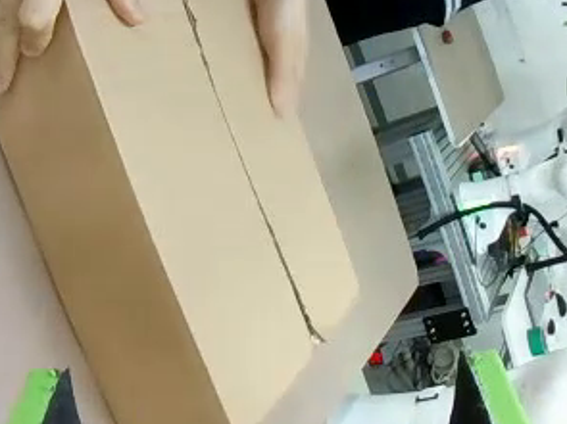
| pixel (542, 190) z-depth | 1.947 m |
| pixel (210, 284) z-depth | 0.454 m |
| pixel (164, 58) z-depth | 0.467 m |
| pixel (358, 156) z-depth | 1.005 m |
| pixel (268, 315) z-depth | 0.501 m |
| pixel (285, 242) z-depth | 0.551 m |
